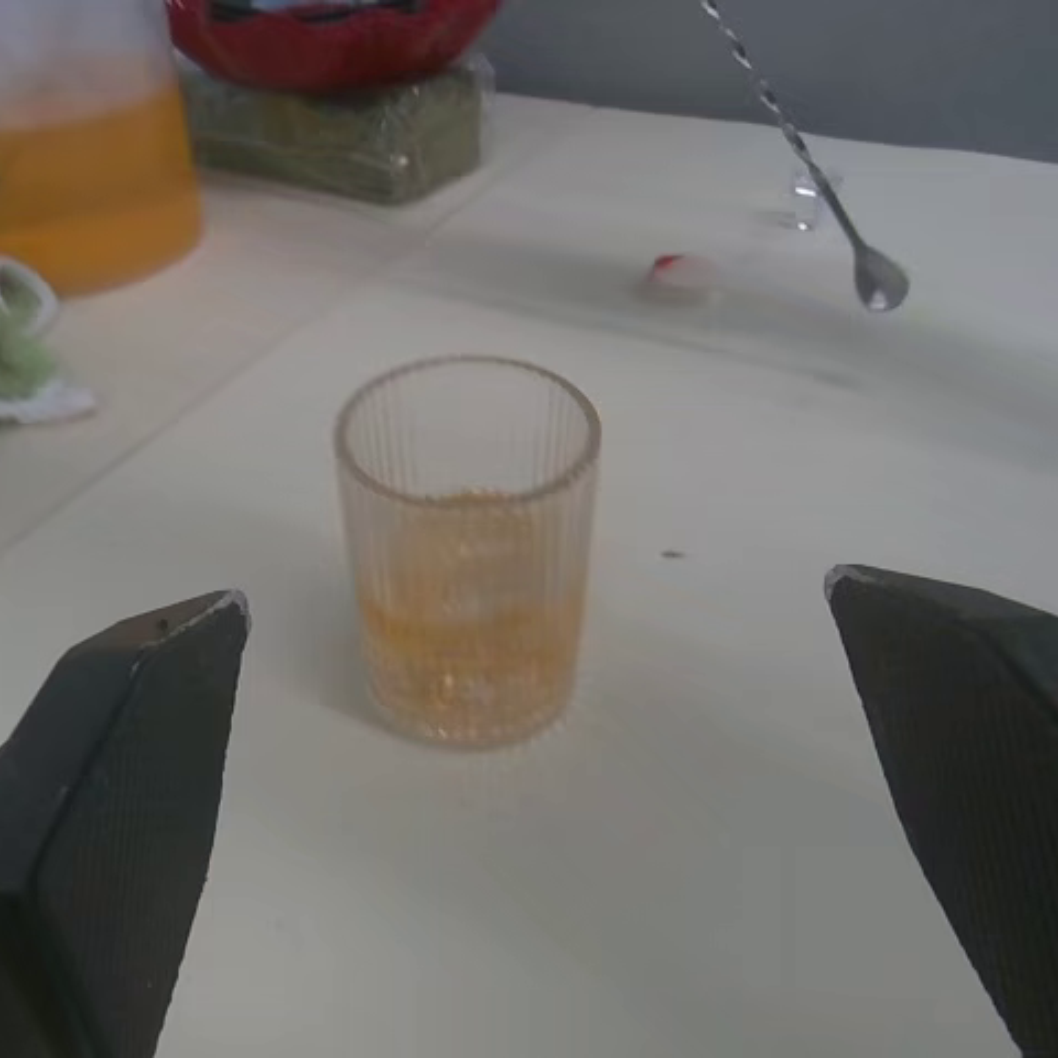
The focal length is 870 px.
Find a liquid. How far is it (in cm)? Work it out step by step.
Pixel: (472, 616)
Endpoints: (364, 625), (580, 625)
Size in pixels = 580 - 364 = 216 px
True size ≈ 6.2 cm
Depth = focal length × true size / size in pixels = 870 × 6.2 / 216 = 25.0 cm
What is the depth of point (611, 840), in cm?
22.7
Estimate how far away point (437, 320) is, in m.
0.453
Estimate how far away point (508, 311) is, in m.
0.455
